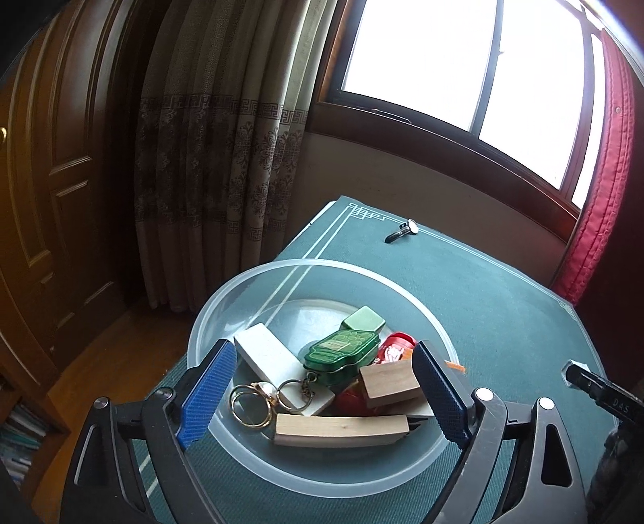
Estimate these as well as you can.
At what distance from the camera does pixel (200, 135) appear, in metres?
~0.592 m.
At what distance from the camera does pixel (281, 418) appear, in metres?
~0.130 m.
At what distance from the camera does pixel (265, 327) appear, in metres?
~0.202 m.
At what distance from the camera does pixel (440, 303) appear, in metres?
~0.309 m.
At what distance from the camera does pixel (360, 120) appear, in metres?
~0.661 m.
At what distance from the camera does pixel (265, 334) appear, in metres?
~0.196 m.
